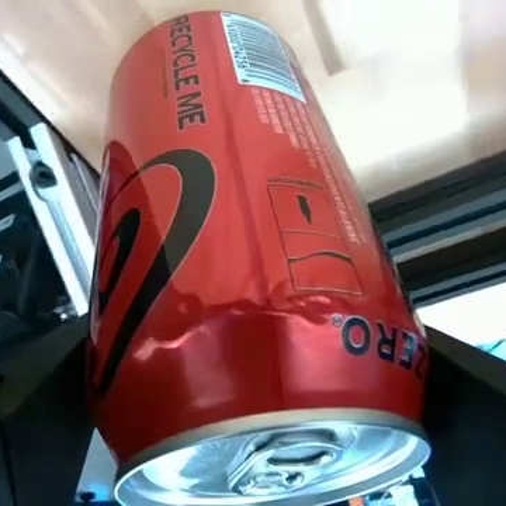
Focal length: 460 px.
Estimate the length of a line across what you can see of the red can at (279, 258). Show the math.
Physical size ≈ 5.7 cm
Edge pixels: (96, 258), (390, 258)
Size in the image = 390 − 96 = 294 px
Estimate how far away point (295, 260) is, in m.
0.074
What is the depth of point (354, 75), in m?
0.155
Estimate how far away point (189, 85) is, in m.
0.102
